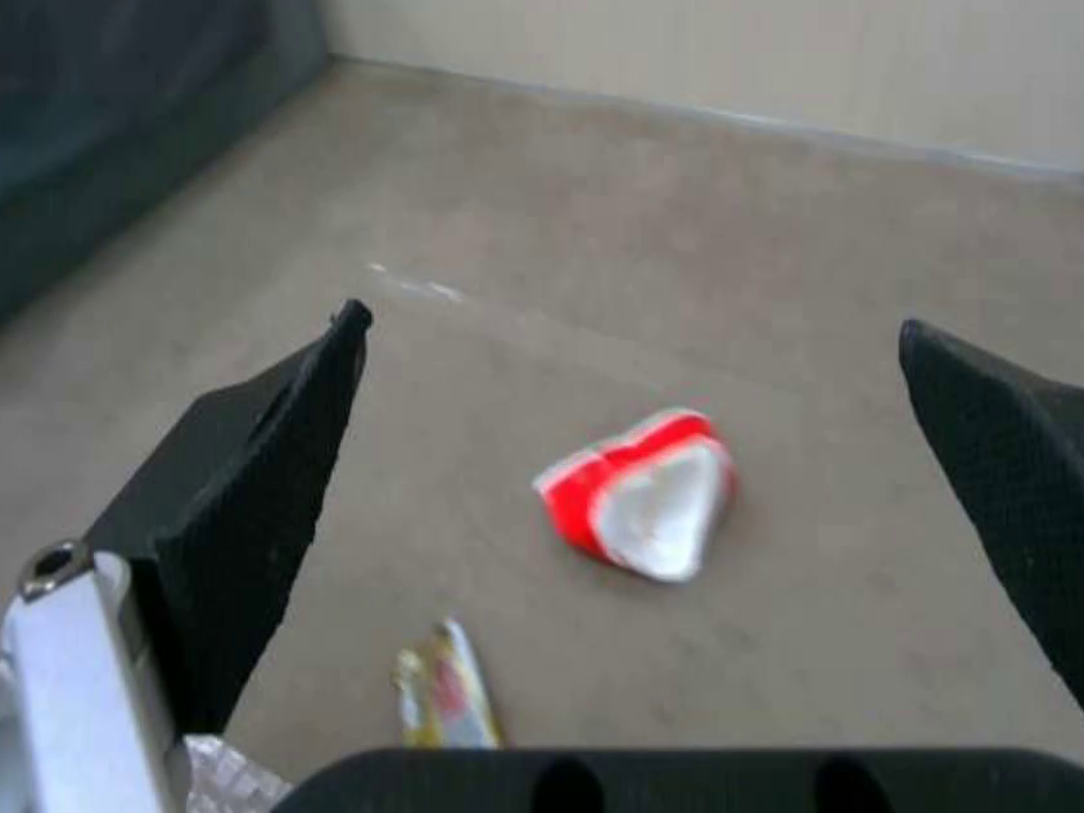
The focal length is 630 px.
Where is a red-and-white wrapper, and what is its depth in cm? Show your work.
Location: (636, 500)
Edges: (573, 545), (733, 466)
Apparent span = √((733 - 573)² + (545 - 466)²) = 178 px
True span ≈ 14.1 cm
Distance = focal length · true span / apparent span = 630 · 14.1 / 178 = 49.9 cm
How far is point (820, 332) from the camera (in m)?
0.662
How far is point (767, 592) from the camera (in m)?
0.486
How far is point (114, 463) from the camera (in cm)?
62.1
